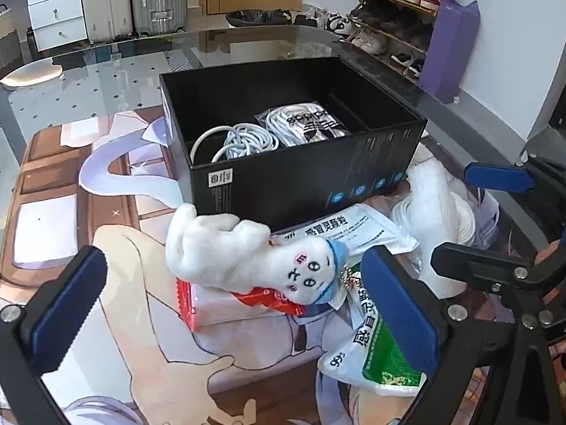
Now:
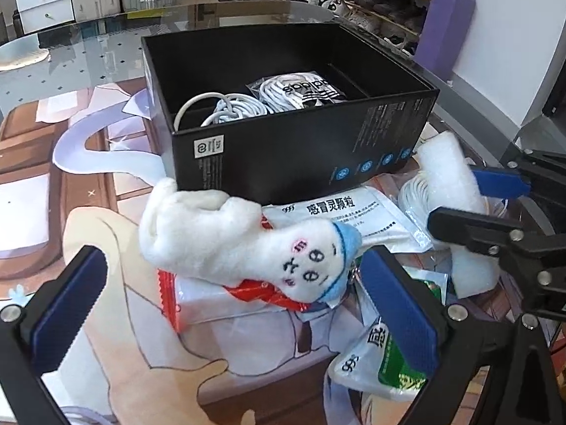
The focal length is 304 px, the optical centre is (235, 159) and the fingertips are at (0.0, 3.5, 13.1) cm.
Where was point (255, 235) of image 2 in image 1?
[265, 251]
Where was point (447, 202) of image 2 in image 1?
[427, 222]
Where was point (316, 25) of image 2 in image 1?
[318, 60]
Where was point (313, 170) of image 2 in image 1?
[311, 195]
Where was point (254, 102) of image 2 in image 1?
[260, 131]
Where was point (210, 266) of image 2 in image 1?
[228, 278]
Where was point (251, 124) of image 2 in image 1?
[257, 159]
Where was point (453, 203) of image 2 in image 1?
[433, 223]
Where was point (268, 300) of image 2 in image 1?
[269, 305]
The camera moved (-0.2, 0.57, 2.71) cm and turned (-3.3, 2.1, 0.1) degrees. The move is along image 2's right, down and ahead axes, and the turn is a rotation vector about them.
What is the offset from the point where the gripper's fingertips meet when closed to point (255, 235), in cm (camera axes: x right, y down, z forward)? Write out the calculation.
In image 1: (265, 251)
Lens distortion: small
With the camera's turn undone = (265, 251) rotated by (3.3, -2.1, -0.1) degrees = (254, 232)
Parallax in y = 232 − 235 = -3 px, too small to triangulate
Depth by eye ≈ 11.4 cm
Right of the camera = (x − centre x) × depth / focal length = (255 − 235) × 11.4 / 304 = 0.8 cm
Down from the camera = (y − centre y) × depth / focal length = (235 − 159) × 11.4 / 304 = 2.9 cm
Offset = (right, down, depth) − fingertips = (0.8, 2.9, 11.4) − (0.0, 3.5, 13.1) = (0.8, -0.6, -1.7) cm
Is that point where the fingertips would close? yes
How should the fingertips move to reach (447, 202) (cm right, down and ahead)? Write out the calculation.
In image 1: (427, 222)
Lens distortion: too large to triangulate
Depth by eye ≈ 12.7 cm
Right of the camera ≈ 10.8 cm
Down from the camera ≈ 2.2 cm
Offset = (right, down, depth) − fingertips = (10.8, 2.2, 12.7) − (0.0, 3.5, 13.1) = (10.8, -1.3, -0.4) cm
Is that point where the fingertips would close? no
